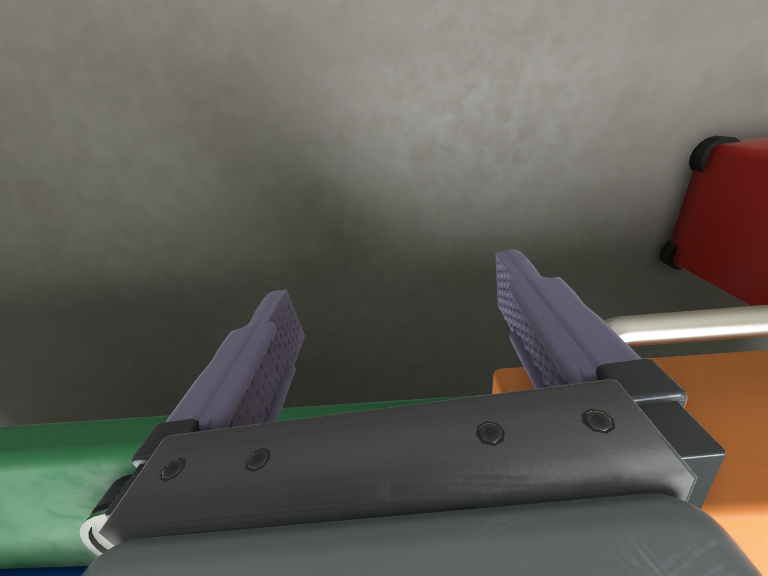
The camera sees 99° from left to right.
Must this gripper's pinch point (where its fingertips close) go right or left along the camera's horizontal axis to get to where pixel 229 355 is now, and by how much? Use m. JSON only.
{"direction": "left", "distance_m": 0.057}

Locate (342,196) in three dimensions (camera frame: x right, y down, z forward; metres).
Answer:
(-0.113, -0.249, 0.887)

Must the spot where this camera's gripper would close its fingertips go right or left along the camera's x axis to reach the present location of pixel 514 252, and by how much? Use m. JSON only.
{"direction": "right", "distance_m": 0.050}

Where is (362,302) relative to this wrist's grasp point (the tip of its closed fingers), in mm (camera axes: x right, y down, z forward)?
(-73, 42, 895)

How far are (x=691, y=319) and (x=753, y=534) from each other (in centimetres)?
6.7

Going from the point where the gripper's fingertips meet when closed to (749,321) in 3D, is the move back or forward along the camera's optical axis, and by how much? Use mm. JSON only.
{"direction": "back", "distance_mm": 34}

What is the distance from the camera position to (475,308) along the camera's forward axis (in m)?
1.052

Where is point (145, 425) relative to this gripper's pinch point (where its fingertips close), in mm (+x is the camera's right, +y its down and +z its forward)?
(-232, 127, 159)

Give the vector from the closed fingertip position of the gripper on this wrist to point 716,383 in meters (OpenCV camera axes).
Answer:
(0.133, 0.035, -0.019)

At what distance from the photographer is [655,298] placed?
1024mm

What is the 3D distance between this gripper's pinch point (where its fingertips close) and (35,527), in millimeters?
490

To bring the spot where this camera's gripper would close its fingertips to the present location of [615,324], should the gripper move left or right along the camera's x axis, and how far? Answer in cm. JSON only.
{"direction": "right", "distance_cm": 8.4}

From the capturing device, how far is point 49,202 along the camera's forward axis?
90.9cm

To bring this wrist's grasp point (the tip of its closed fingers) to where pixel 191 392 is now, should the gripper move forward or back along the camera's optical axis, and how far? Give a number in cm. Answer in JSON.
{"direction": "back", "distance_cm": 5.5}

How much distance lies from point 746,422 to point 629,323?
0.172ft

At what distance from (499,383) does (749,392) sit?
9.4cm

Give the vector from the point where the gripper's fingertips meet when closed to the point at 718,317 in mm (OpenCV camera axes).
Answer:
(120, 7, -32)

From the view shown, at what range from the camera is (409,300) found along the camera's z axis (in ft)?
3.418

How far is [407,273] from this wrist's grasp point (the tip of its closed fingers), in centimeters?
84.7

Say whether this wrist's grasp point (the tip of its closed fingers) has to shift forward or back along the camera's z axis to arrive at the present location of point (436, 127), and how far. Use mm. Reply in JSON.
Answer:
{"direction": "forward", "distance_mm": 650}
